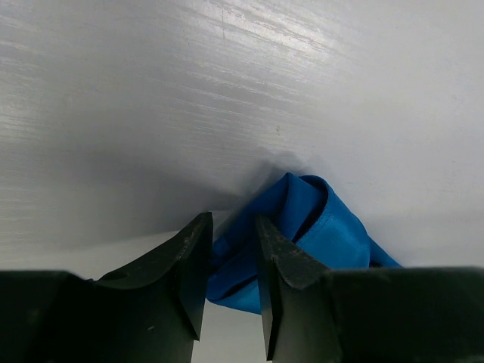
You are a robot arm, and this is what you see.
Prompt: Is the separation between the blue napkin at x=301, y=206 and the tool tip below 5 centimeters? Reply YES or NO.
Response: YES

